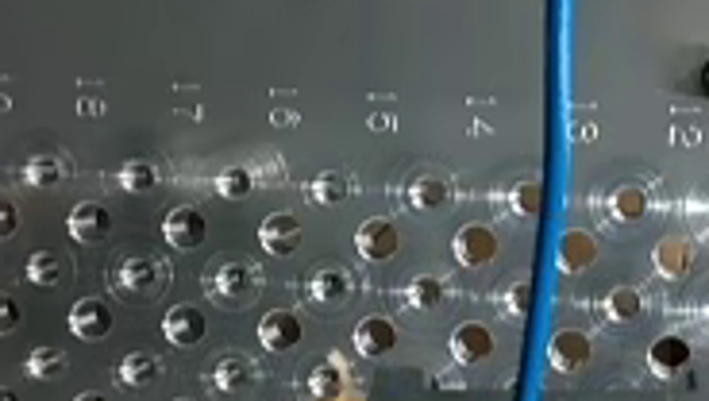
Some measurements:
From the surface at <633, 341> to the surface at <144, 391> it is 10.3 cm.
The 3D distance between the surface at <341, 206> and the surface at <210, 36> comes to 4.2 cm.
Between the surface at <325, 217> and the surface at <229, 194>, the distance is 2.0 cm.
